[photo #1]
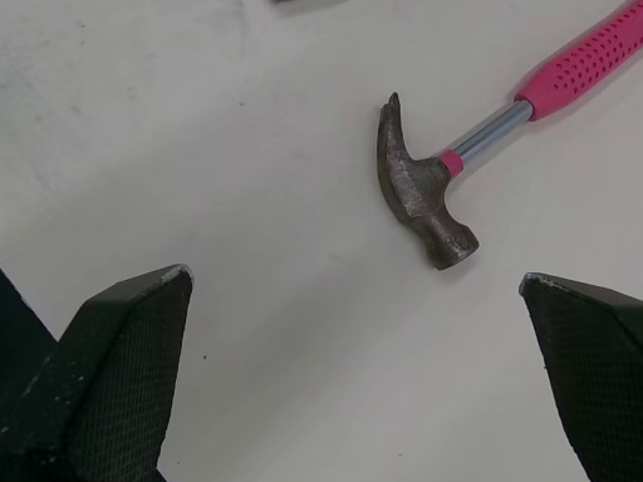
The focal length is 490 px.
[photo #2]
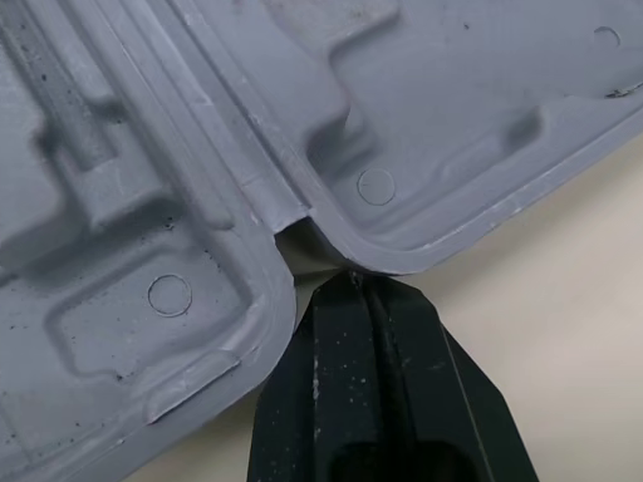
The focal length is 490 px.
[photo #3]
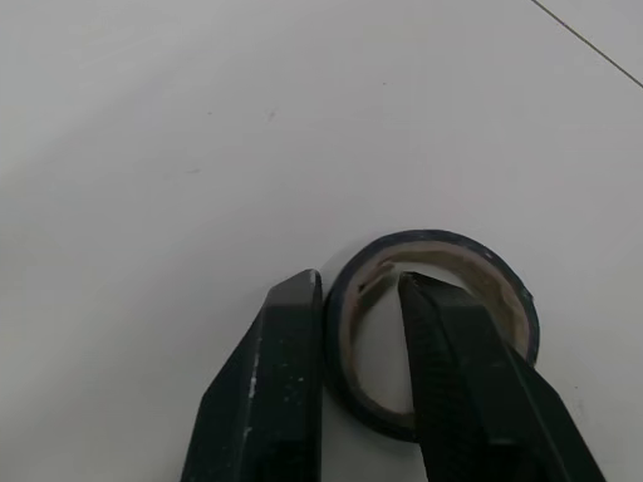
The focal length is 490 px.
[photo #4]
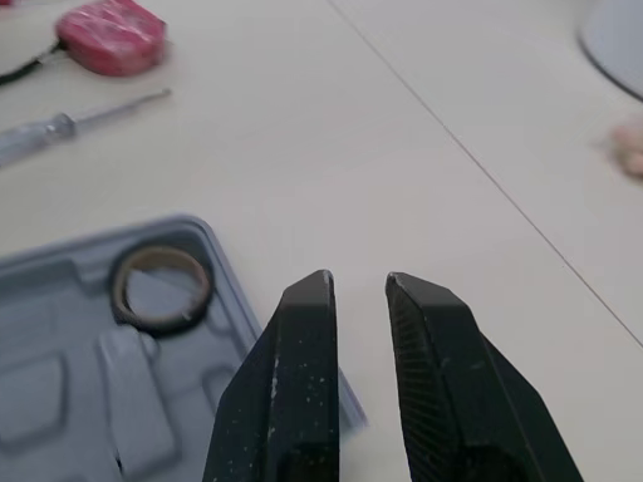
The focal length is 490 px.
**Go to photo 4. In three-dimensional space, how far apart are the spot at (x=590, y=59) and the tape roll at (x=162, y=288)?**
44.2 cm

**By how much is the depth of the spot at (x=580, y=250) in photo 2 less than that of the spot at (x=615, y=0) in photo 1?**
11.8 cm

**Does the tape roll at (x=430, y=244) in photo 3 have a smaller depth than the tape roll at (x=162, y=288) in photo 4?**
yes

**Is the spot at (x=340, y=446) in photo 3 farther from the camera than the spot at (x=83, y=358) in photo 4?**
no

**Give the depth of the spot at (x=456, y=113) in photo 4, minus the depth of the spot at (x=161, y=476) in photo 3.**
27.6 cm

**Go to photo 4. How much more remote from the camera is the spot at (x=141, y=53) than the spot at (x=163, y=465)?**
12.8 cm

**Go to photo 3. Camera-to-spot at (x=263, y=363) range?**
6.5 cm

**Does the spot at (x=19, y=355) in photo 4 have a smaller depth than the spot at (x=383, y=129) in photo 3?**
no

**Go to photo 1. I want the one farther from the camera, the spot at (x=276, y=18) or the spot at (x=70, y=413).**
the spot at (x=276, y=18)

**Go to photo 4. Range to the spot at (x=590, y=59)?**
45.4 cm

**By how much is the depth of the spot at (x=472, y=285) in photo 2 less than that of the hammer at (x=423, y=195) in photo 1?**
8.2 cm

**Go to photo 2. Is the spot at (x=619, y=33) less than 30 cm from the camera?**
yes

